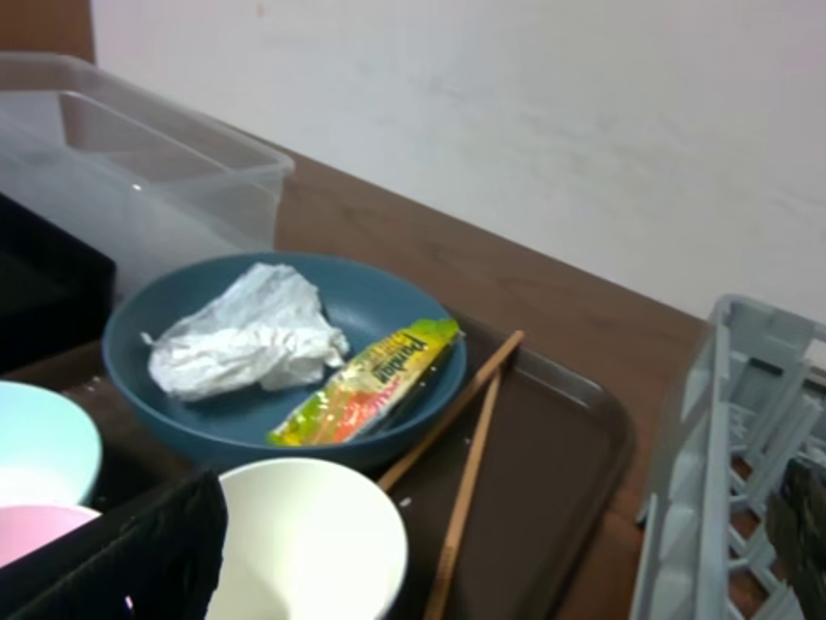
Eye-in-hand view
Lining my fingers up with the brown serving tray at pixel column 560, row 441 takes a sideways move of 46 mm right.
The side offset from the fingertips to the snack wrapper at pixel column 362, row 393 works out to 76 mm left.
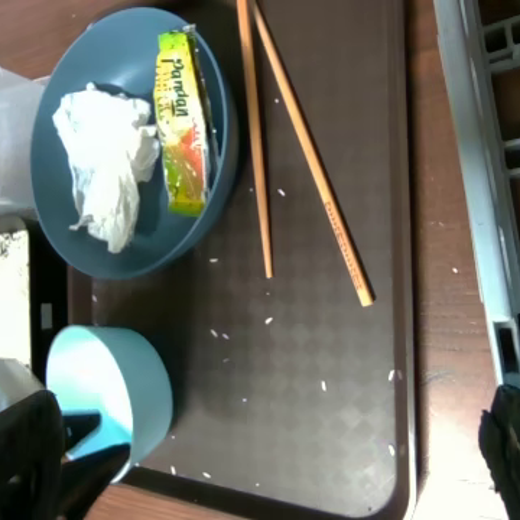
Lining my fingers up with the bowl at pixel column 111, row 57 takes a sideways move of 128 mm left.
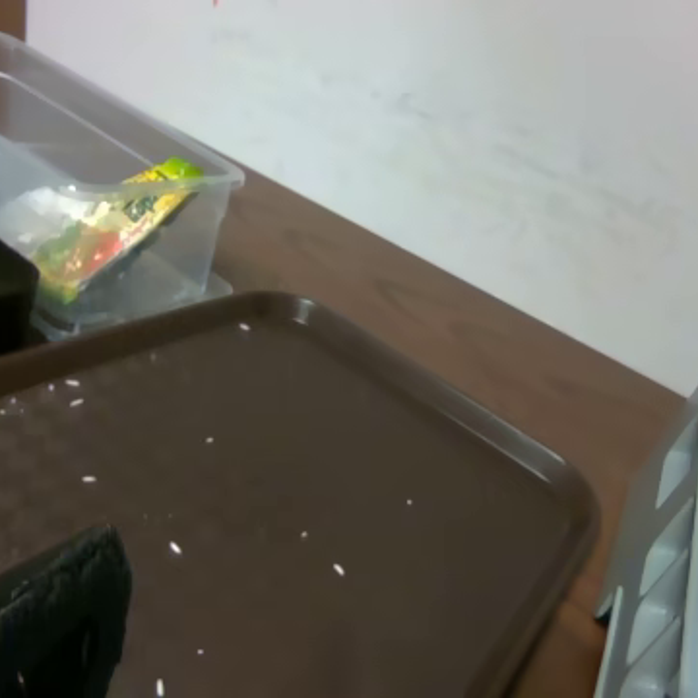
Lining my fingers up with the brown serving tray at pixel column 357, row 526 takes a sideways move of 37 mm left.
